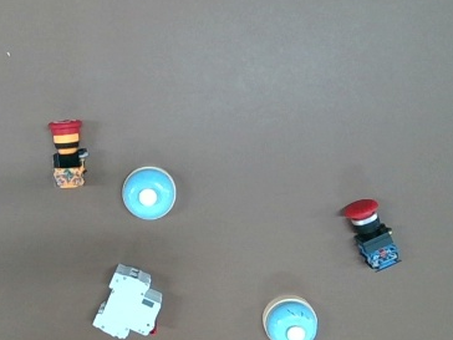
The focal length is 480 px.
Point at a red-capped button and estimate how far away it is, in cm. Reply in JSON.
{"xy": [359, 211], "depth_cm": 54.6}
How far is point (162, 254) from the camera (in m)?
0.597
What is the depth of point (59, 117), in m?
0.577
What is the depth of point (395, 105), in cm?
55.1
